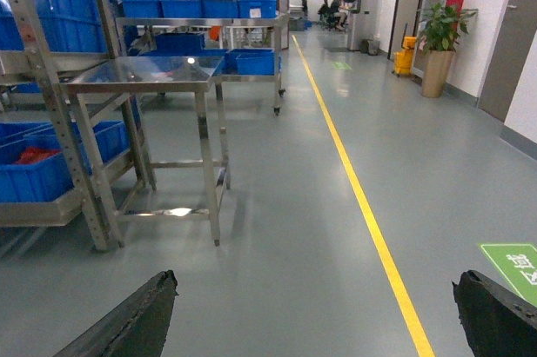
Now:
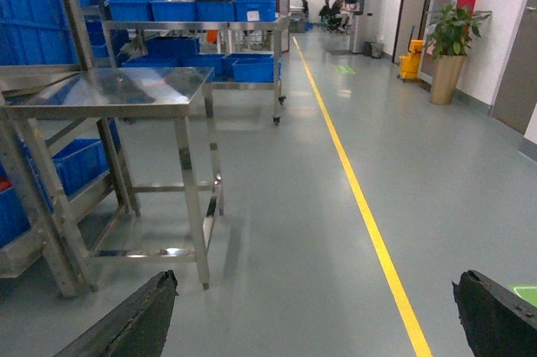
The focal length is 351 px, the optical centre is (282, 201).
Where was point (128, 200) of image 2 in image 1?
[146, 175]
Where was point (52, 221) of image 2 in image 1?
[90, 182]
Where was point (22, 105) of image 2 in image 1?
[72, 82]
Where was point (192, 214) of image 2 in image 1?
[208, 178]
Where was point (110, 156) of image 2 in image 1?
[130, 135]
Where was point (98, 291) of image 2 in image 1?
[125, 247]
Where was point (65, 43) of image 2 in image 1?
[96, 35]
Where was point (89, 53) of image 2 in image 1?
[116, 44]
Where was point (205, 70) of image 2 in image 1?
[216, 58]
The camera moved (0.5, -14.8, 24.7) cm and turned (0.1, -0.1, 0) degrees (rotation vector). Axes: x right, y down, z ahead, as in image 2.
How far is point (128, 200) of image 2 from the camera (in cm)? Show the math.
Match in image 1: (146, 175)
Lens distortion: small
Without the rotation = (146, 175) rotated by (-0.1, 0.1, 0) degrees = (147, 176)
Disparity in y = 176 - 200 = -24 px
Pixels from centre = 176 - 201 = -25 px
Depth = (focal length · move down - pixels from centre · move ahead) / disparity = (351 · (-14.8) - (-25) · 24.7) / (-24) = (-5194.8 - (-617.5)) / (-24) = -4577.3 / (-24) = 190.7 cm
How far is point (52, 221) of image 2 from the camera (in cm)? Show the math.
Match in image 1: (90, 182)
Lens distortion: small
Without the rotation = (90, 182) rotated by (-0.1, 0.1, 0) degrees = (91, 183)
Disparity in x = 91 - 52 = 39 px
Pixels from centre = 91 - 282 = -191 px
Depth = (focal length · move right - pixels from centre · move ahead) / disparity = (351 · 0.5 - (-191) · 24.7) / 39 = (175.5 - (-4717.7)) / 39 = 4893.2 / 39 = 125.5 cm
